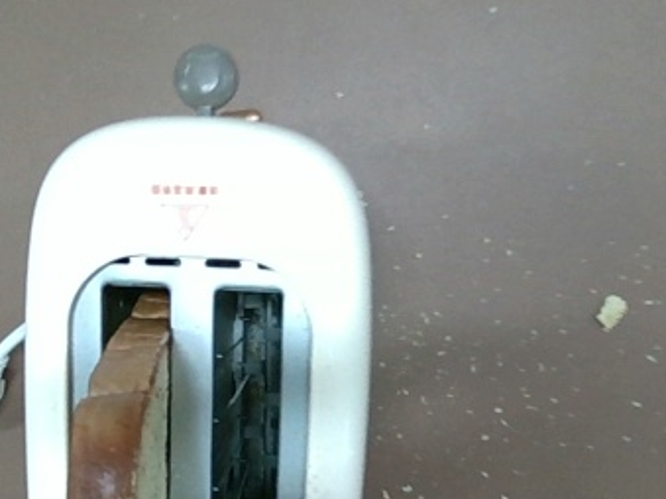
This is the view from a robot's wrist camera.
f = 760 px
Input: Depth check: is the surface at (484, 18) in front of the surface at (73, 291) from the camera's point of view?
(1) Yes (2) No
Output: 2
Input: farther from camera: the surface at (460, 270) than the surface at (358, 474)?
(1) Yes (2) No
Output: 1
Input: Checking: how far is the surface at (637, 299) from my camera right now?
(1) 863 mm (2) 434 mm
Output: 2
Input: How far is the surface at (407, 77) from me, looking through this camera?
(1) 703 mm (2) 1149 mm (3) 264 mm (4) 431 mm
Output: 4
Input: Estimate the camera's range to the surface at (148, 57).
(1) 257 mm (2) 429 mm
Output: 2
